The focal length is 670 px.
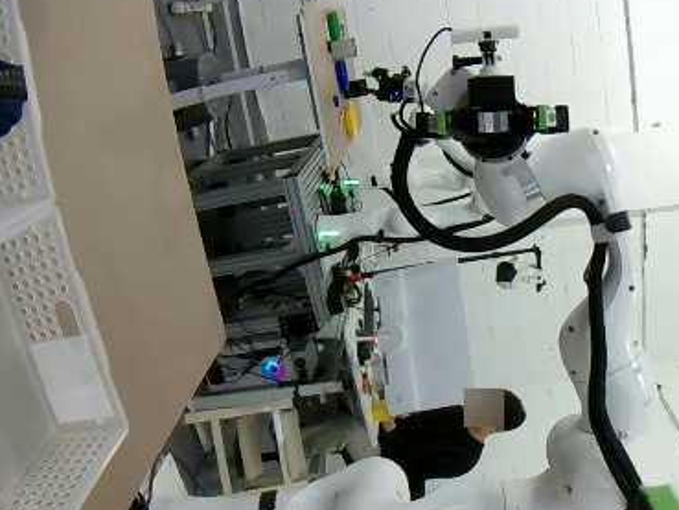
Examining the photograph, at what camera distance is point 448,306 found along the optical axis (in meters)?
2.533

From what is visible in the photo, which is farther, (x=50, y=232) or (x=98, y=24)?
(x=98, y=24)

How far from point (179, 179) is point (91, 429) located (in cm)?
48.9

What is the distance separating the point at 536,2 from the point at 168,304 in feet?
11.661

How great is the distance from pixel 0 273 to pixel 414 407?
221.4cm

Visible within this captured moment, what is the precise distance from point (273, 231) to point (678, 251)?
284.2 centimetres

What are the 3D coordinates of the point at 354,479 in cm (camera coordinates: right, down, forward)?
(1.6, 31.7, 91.4)

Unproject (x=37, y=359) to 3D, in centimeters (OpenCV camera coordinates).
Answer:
(-27.4, 8.6, 55.7)

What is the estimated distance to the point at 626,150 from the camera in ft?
12.856

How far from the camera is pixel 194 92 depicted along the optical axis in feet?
7.437

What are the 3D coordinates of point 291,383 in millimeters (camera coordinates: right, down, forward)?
(-213, 551, 2856)

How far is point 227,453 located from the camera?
3.012 meters

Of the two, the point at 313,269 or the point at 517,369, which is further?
the point at 517,369

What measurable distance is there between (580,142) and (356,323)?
6.496 feet

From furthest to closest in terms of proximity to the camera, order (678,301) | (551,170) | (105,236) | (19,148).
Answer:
(678,301), (551,170), (105,236), (19,148)

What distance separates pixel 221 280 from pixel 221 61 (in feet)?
5.736

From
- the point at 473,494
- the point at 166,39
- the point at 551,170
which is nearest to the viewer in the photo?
the point at 551,170

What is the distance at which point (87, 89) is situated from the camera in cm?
72.4

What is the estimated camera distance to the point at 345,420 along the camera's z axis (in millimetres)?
3221

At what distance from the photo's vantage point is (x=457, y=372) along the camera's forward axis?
253.1 centimetres

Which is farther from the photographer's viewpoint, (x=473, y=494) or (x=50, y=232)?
(x=473, y=494)

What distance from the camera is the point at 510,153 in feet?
2.353

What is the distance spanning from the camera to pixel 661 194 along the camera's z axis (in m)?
3.964
